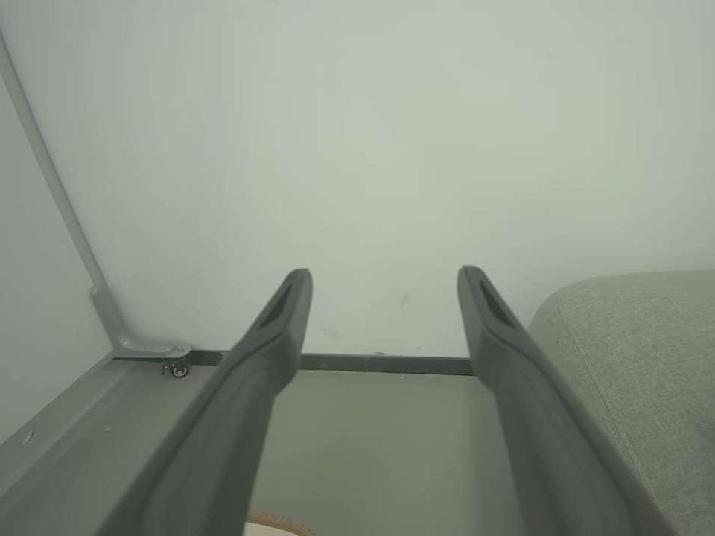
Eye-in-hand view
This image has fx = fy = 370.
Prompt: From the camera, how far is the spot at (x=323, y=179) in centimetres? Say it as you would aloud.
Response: Seventy-one centimetres.

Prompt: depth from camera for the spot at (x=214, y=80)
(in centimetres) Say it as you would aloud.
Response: Sixty-eight centimetres.

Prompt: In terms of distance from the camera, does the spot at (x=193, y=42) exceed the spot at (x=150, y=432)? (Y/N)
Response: N.

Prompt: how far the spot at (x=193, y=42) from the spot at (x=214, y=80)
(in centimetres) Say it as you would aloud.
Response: Seven centimetres.

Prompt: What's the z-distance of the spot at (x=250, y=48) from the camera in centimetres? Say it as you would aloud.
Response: Sixty-five centimetres.

